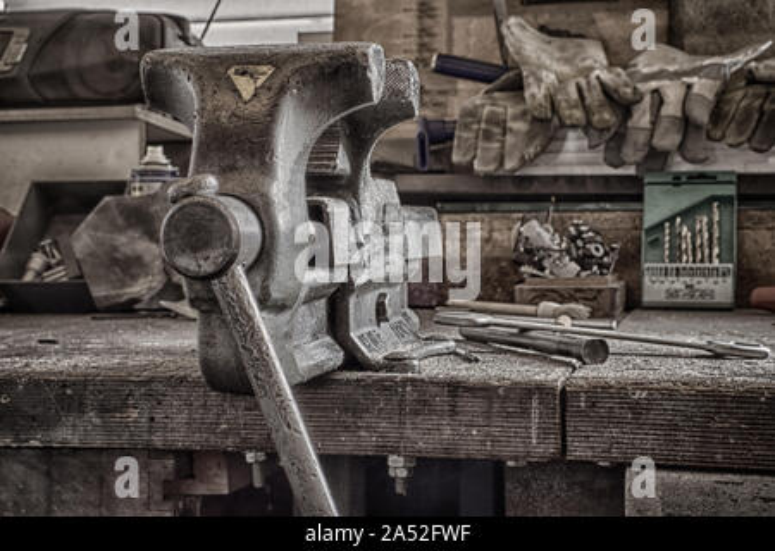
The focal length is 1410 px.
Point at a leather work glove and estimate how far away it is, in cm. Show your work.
Location: (567, 76)
Endpoints: (503, 35), (617, 119)
Size in the image = √((617 − 503)² + (119 − 35)²) = 142 px
Real size ≈ 15.7 cm
Distance from the camera = focal length × real size ÷ size in the image = 1410 × 15.7 ÷ 142 = 155.9 cm
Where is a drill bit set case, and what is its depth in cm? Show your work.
Location: (689, 240)
Endpoints: (686, 307), (693, 173)
Size in the image = √((693 − 686)² + (307 − 173)²) = 134 px
Real size ≈ 14.8 cm
Distance from the camera = focal length × real size ÷ size in the image = 1410 × 14.8 ÷ 134 = 155.7 cm
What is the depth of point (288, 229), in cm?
90.4
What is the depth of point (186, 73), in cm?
93.9
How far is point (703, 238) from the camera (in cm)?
153.7
